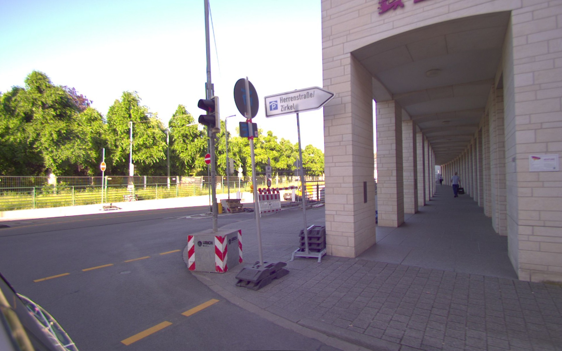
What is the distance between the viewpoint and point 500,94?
6.88 meters

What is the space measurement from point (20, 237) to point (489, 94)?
1496 cm

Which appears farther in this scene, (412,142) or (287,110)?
(412,142)

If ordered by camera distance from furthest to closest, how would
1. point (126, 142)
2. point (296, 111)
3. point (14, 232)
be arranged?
point (126, 142)
point (14, 232)
point (296, 111)

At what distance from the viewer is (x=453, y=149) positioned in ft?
79.9

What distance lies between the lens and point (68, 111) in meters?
23.7

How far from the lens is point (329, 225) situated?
32.2ft

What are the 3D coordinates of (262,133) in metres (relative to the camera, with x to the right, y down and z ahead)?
(-0.23, -0.68, 4.99)

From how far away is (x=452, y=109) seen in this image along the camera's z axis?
10351 millimetres

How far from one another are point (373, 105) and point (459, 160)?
1371 inches

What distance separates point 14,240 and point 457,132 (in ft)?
64.3

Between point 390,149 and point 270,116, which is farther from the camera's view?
point 390,149

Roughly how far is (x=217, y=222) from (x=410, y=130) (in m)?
8.60

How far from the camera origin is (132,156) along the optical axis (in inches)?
1139

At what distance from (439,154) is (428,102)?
23398 millimetres

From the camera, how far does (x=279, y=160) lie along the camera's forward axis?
55.3 m

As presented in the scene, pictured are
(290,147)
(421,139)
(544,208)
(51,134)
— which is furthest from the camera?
(290,147)

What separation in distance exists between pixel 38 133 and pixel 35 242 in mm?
17663

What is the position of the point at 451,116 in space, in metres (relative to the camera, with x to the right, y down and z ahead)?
(6.77, -2.19, 11.33)

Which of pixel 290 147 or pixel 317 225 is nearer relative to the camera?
pixel 317 225

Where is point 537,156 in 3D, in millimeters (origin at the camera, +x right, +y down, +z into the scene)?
(3435, -232, 3846)

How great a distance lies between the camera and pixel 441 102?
9461mm

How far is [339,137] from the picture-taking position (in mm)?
5343
